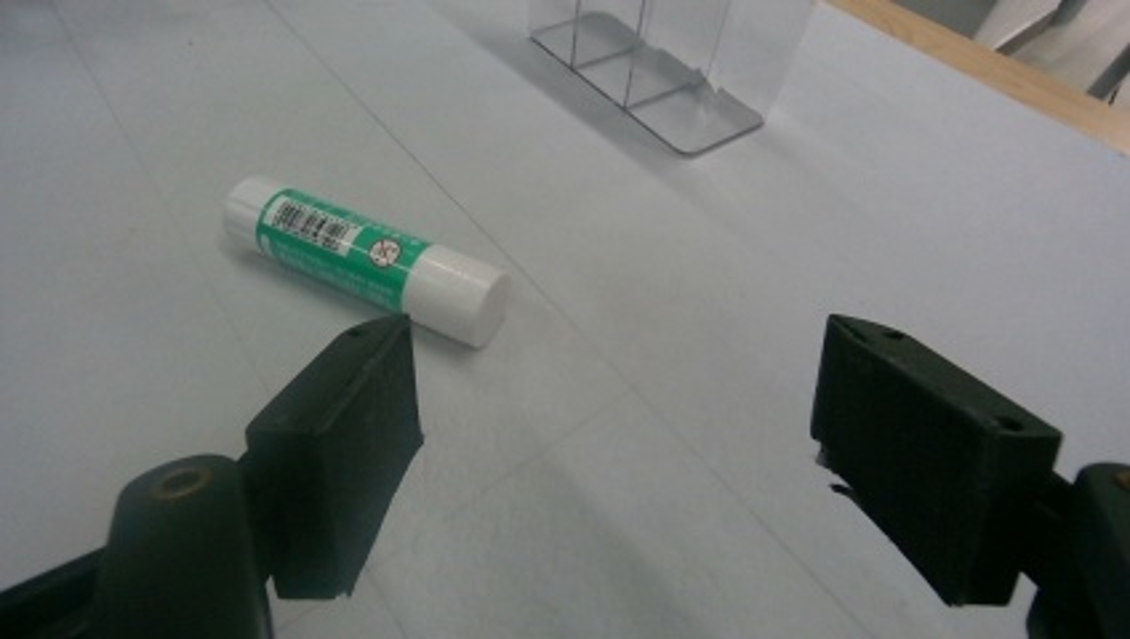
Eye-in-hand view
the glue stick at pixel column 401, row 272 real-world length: 3.9 inches
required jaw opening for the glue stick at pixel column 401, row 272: 0.9 inches
